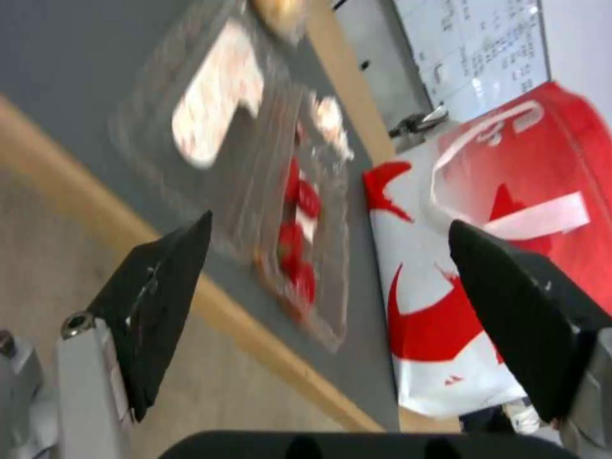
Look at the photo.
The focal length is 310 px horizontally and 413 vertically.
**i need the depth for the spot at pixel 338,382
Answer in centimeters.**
about 29.7 cm

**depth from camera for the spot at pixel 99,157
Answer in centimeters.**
about 15.9 cm

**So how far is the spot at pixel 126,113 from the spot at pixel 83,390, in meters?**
about 0.152 m

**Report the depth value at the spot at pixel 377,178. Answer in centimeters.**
about 52.5 cm

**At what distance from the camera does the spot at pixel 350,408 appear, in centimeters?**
about 30.3 cm

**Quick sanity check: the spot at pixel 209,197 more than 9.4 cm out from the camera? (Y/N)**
Y

